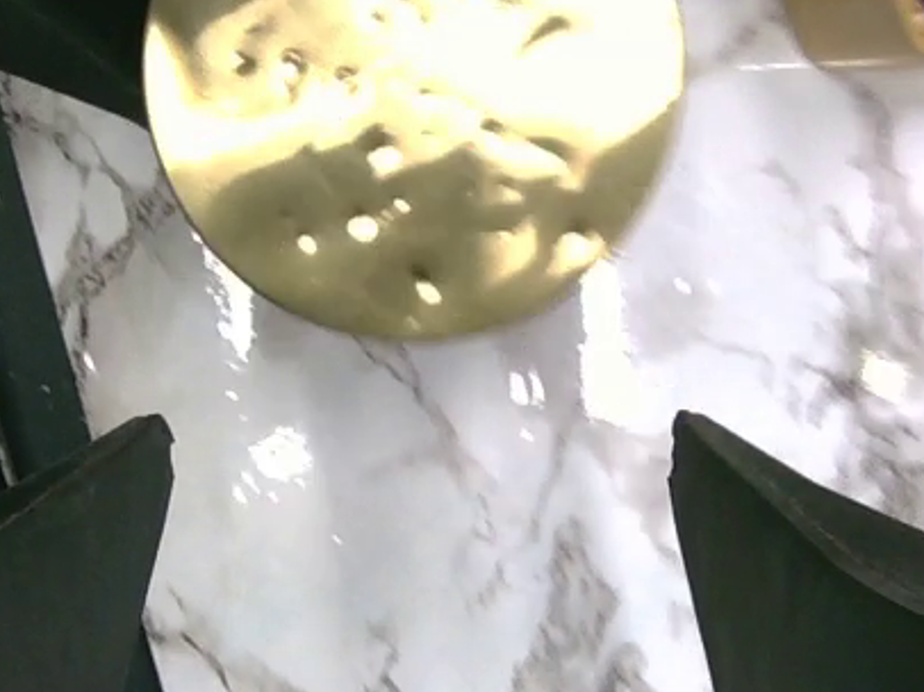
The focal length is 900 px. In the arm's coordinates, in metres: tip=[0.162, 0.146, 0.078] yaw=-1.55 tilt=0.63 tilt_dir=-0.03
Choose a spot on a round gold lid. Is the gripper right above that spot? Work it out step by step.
Round gold lid: pixel (415, 53)
Spot straight below the gripper: (418, 331)
Error right in the picture ≈ 0.000 m
Error up in the picture ≈ 0.061 m
Picture right, in the arm's axes = (cos(yaw), sin(yaw)) = (cos(-1.55), sin(-1.55)) = (0.021, -1.000)
Picture up, in the arm's axes = (-sin(yaw), cos(yaw)) = (1.000, 0.021)
Move = error right * picture right + error up * picture up = 0.000 * (0.021, -1.000) + 0.061 * (1.000, 0.021) = (0.061, 0.001) m
Goal = tip + move = (0.162, 0.146) + (0.061, 0.001) = (0.223, 0.147) m
Distance to move = sqrt(0.061^2 + 0.001^2) = 0.061 m
Lined up (within 0.02 m)? 0.061 >= 0.02, so no
